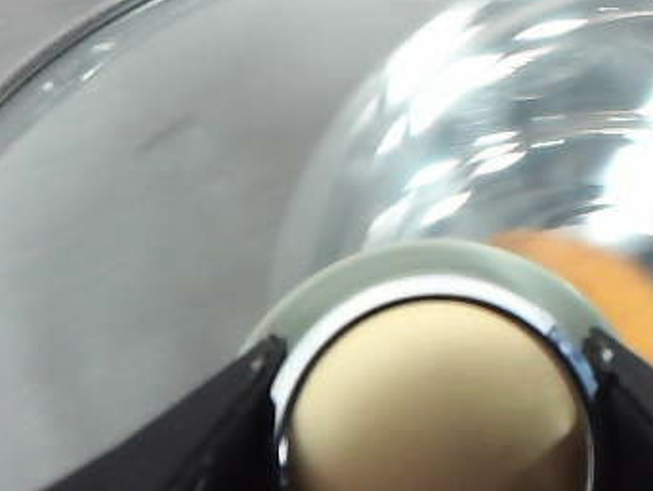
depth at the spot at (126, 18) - 0.19 meters
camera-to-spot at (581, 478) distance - 0.11 meters
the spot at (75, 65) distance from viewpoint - 0.19 meters
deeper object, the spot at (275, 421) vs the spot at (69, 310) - the spot at (69, 310)
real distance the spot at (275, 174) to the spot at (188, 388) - 0.10 meters
